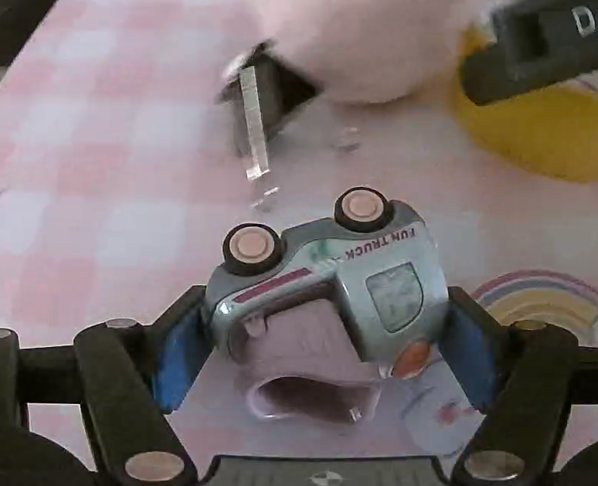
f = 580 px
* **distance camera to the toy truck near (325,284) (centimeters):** 12.2
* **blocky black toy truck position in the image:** no blocky black toy truck in this image
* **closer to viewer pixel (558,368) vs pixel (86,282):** pixel (558,368)
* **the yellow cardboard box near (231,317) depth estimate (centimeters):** no yellow cardboard box in view
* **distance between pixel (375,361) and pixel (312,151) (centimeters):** 11.2
